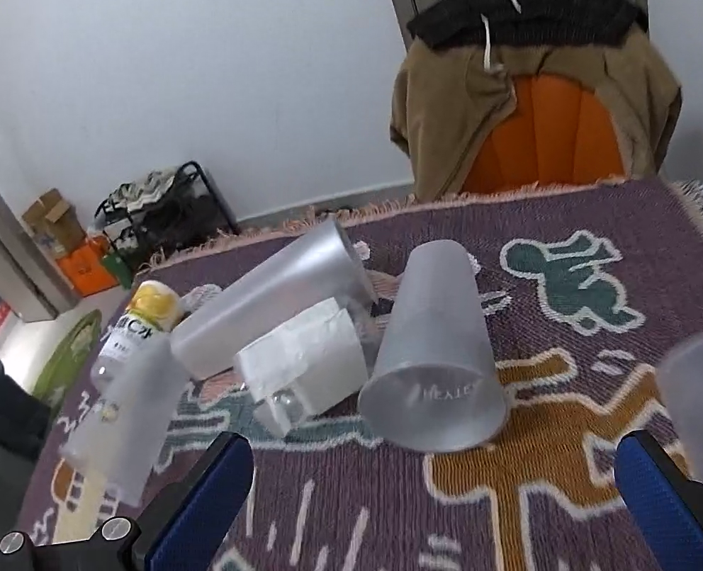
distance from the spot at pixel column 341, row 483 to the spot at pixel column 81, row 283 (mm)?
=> That's roughly 2796 millimetres.
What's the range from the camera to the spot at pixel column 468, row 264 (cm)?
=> Maybe 32.6 centimetres.
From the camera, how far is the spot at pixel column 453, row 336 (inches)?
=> Approximately 9.3 inches.
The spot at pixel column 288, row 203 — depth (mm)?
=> Estimated at 1994 millimetres.
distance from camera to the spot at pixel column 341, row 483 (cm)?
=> 27.5 centimetres.
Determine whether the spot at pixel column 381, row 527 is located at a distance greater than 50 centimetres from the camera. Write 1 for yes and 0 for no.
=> 0
